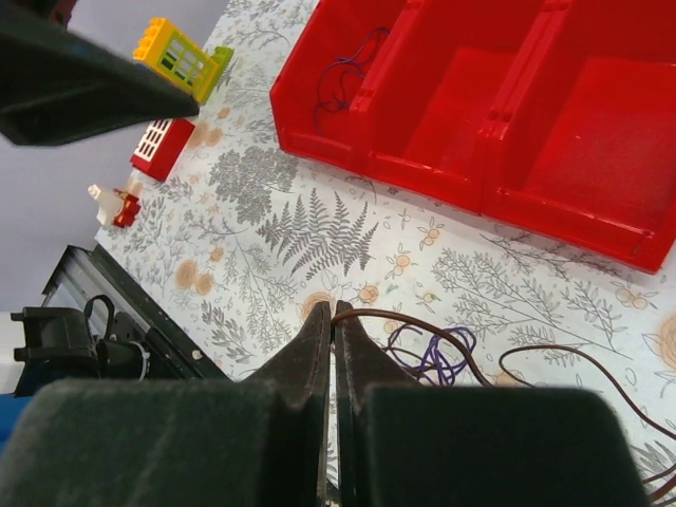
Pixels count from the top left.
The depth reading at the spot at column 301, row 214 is 0.460 meters.
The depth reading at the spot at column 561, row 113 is 0.341 meters.
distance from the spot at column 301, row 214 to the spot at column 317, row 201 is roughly 0.024 meters
